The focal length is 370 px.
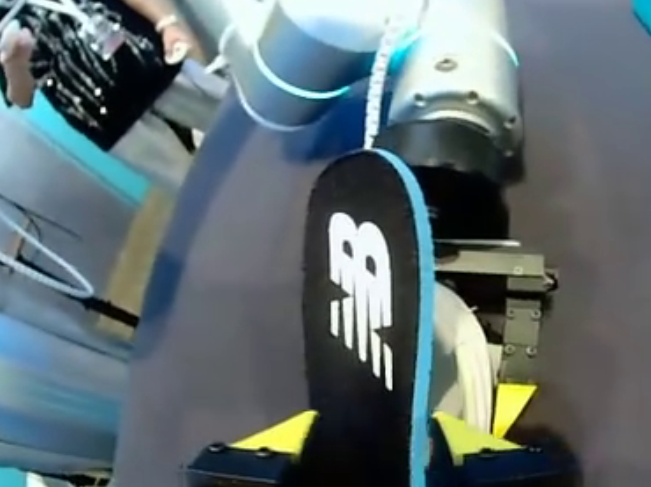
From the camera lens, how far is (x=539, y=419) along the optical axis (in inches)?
7.03

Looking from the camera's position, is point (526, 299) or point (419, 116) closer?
point (526, 299)

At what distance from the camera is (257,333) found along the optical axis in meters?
0.315

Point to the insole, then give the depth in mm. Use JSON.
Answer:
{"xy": [361, 377], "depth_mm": 115}

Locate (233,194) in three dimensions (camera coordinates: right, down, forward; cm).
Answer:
(-11.1, -5.9, 43.1)

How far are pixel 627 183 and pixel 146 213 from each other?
95.19 inches

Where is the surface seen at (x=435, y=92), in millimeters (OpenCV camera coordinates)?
(67, -99, 217)

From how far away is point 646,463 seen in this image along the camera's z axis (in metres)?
0.127

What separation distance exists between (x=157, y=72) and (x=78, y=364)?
0.764m

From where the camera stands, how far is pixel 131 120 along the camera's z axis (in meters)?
0.915

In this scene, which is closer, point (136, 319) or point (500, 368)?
point (500, 368)

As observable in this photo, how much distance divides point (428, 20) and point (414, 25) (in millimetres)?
13

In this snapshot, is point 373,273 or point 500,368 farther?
point 500,368

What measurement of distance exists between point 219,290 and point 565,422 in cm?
32.4

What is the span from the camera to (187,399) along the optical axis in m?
0.320

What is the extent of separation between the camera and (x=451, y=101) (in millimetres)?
215

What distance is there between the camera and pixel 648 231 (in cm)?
19.1

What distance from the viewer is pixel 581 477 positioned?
0.146m
